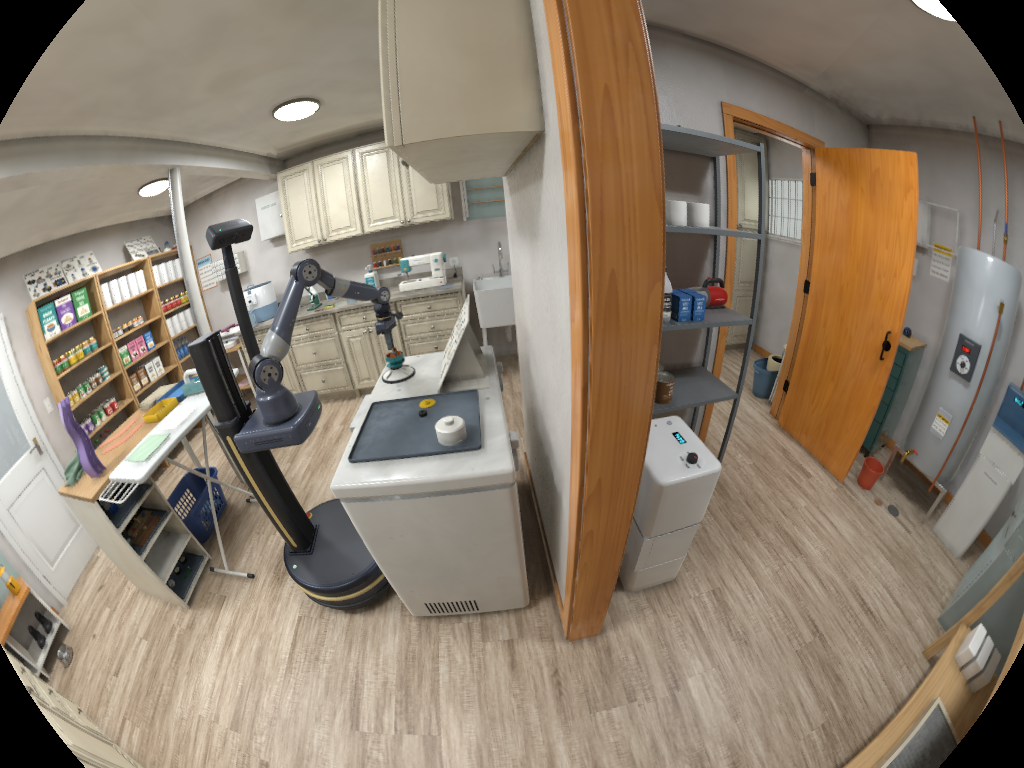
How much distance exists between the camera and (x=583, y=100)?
0.358 metres

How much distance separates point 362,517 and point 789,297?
3.891 meters

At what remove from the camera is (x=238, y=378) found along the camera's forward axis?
317.7 cm

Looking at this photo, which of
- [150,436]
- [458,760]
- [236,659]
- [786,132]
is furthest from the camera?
[786,132]

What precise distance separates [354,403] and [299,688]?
251.6 cm

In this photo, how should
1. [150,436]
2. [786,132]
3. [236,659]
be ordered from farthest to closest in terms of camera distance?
[786,132]
[150,436]
[236,659]

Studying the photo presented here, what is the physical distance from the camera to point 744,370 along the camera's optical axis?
1443mm

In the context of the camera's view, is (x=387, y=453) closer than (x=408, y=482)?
No

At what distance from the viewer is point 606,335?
1.724 feet

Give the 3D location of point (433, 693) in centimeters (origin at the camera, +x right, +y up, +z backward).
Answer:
(-29.9, -117.8, -92.0)

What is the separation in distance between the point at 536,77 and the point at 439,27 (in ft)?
0.775

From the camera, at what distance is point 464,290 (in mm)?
3256

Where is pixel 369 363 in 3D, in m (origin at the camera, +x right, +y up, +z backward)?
(-1.289, 0.185, -2.947)

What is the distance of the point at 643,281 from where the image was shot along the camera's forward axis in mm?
491

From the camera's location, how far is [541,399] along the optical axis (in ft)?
3.826

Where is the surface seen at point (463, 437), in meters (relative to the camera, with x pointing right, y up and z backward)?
(-0.139, -0.153, -0.974)

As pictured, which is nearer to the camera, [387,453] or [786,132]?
[387,453]

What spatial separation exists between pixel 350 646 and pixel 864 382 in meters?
3.008

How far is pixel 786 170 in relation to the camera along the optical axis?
7.073ft

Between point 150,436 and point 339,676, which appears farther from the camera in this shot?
point 150,436

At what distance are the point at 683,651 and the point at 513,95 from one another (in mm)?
1822

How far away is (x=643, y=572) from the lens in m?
1.189

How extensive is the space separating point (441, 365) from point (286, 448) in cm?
193.6
